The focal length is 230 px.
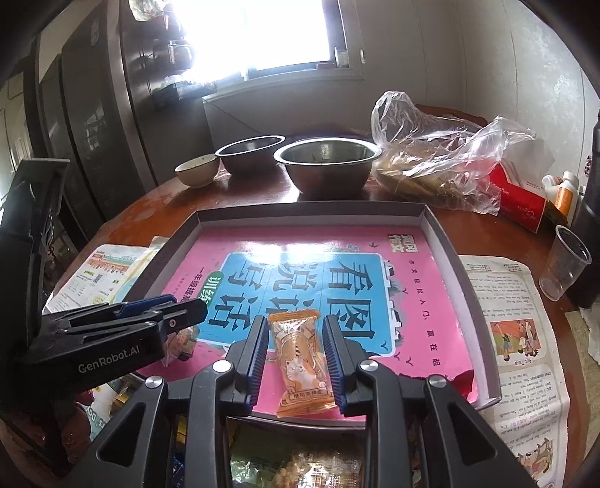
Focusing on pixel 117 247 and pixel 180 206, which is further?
pixel 180 206

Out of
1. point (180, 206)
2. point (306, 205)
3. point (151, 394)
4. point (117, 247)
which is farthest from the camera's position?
point (180, 206)

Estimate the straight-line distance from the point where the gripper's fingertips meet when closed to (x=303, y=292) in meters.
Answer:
0.07

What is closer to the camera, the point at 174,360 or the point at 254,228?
the point at 174,360

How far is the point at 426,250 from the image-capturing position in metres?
0.22

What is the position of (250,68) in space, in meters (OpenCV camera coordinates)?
(-0.280, -1.152, 0.981)

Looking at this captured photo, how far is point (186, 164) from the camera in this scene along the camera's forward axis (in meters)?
0.50

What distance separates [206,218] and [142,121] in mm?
833

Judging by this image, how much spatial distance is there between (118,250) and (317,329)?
393 millimetres

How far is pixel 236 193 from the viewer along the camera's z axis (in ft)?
1.39

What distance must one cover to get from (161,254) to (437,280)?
0.29 metres

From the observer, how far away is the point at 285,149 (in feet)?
1.22

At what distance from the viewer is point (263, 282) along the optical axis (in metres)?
0.22

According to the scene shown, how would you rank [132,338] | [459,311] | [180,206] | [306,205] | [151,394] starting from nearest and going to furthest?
[151,394]
[132,338]
[459,311]
[306,205]
[180,206]

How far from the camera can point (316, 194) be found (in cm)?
33.9

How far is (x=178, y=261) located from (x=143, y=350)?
7.37 inches

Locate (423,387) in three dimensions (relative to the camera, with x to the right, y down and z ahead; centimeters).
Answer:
(4.5, 4.5, 6.5)

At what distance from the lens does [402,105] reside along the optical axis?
0.25 meters

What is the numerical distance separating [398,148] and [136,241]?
47.4 centimetres

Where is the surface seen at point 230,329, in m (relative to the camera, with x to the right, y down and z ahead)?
(-0.056, 0.056, 0.181)

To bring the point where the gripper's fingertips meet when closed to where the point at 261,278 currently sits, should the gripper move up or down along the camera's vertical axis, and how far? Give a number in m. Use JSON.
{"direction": "up", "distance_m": 0.021}

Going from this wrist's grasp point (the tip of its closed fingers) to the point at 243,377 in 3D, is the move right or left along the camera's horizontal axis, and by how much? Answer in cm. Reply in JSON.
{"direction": "left", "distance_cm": 2.0}

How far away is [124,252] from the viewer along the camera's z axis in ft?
1.06

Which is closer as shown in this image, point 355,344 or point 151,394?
point 151,394

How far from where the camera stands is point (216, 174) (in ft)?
1.62

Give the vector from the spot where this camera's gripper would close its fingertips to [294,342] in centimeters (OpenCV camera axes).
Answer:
(-0.3, 1.6, 1.6)

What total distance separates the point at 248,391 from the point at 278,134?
1360 mm
